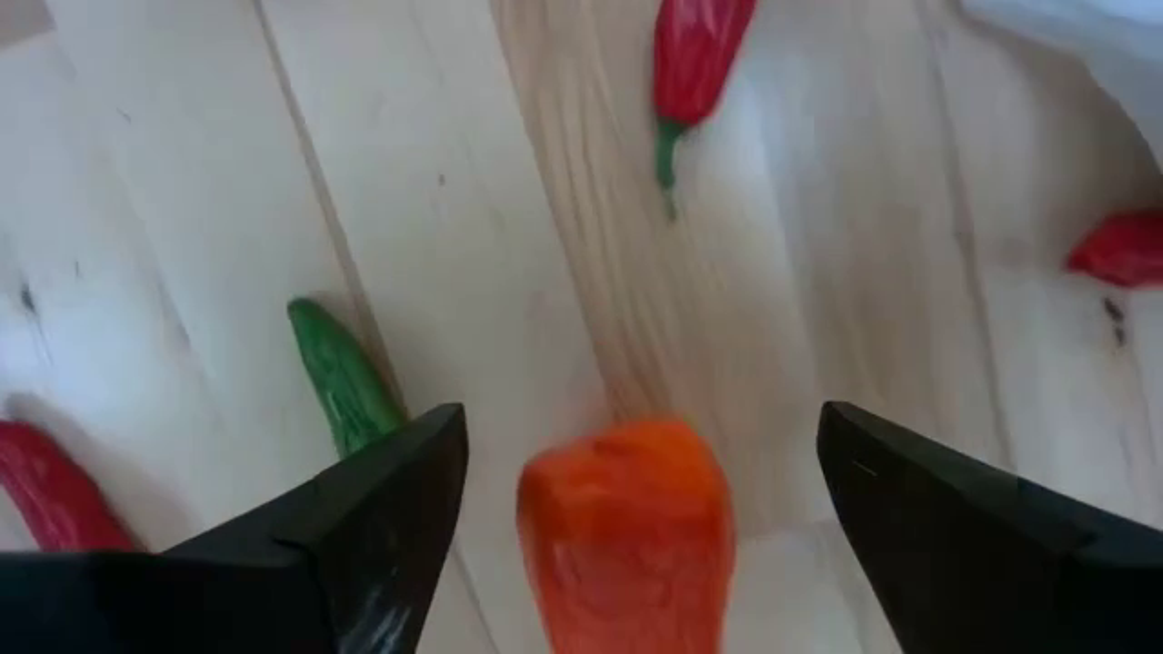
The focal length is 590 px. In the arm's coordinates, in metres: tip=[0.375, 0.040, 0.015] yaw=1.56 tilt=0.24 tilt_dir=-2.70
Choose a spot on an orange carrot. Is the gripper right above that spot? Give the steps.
Orange carrot: pixel (624, 527)
Spot straight below the gripper: (647, 404)
Offset right in the image ≈ -0.003 m
Offset up in the image ≈ -0.015 m
Image right, in the arm's axes = (cos(yaw), sin(yaw)) = (cos(1.56), sin(1.56)) = (0.011, 1.000)
Image up, in the arm's axes = (-sin(yaw), cos(yaw)) = (-1.000, 0.011)
Move = offset right · image right + offset up · image up = -0.003 · (0.011, 1.000) + (-0.015) · (-1.000, 0.011) = (0.015, -0.003) m
Target = tip + move = (0.375, 0.040) + (0.015, -0.003) = (0.390, 0.037) m
Distance to move = √(0.015² + (-0.003)²) = 0.015 m
Lined up (within 0.02 m)? 0.015 < 0.02, so yes
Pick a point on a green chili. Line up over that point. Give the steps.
Green chili: pixel (346, 395)
Spot straight below the gripper: (647, 404)
Offset right in the image ≈ -0.062 m
Offset up in the image ≈ 0.002 m
Image right, in the arm's axes = (cos(yaw), sin(yaw)) = (cos(1.56), sin(1.56)) = (0.011, 1.000)
Image up, in the arm's axes = (-sin(yaw), cos(yaw)) = (-1.000, 0.011)
Move = offset right · image right + offset up · image up = -0.062 · (0.011, 1.000) + 0.002 · (-1.000, 0.011) = (-0.003, -0.062) m
Target = tip + move = (0.375, 0.040) + (-0.003, -0.062) = (0.372, -0.022) m
Distance to move = √((-0.003)² + (-0.062)²) = 0.062 m
Lined up already (within 0.02 m)? 0.062 ≥ 0.02, so no
